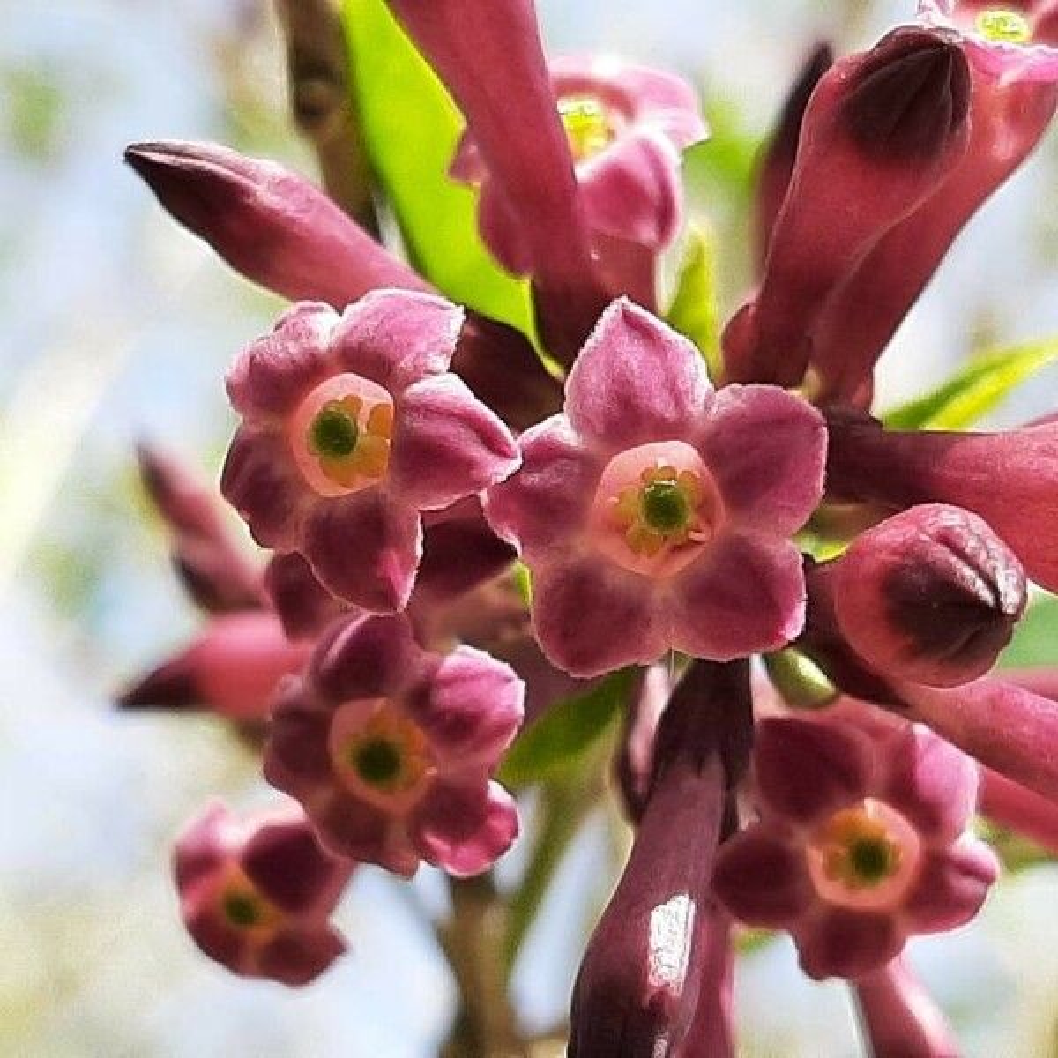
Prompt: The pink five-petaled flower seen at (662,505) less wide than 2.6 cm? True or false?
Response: true

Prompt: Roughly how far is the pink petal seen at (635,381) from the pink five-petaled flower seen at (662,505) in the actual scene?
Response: 0.5 cm

